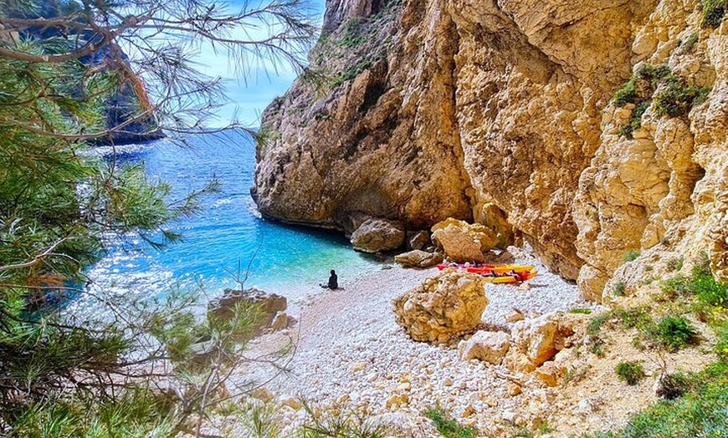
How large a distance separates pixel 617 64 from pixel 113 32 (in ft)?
36.3

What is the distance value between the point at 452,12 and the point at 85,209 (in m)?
14.6

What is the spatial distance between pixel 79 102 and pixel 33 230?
967mm

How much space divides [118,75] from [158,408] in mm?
2528

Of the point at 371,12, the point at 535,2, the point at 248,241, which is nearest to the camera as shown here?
the point at 535,2

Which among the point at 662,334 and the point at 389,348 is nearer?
the point at 662,334

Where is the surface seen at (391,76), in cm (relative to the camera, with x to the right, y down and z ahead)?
(155, -815, 1880)

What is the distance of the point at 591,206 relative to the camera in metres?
9.16

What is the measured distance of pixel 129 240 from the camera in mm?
3367

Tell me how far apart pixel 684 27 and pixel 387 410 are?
32.0 ft

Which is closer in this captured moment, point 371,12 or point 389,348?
point 389,348

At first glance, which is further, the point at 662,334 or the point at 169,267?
the point at 169,267

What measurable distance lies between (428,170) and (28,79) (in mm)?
16361

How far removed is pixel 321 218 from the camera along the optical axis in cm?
2161

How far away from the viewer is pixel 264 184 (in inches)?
919

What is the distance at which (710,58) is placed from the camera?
609 centimetres

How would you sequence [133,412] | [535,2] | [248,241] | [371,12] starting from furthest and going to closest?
[371,12] → [248,241] → [535,2] → [133,412]

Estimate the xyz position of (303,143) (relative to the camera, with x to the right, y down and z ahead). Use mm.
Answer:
(-3860, -4818, 20922)

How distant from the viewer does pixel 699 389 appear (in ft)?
10.5

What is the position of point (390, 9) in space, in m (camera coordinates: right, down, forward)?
(1.74, -13.80, 21.66)

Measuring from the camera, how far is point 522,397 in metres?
5.11

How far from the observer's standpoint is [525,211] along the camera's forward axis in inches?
465

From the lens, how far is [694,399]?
3053mm
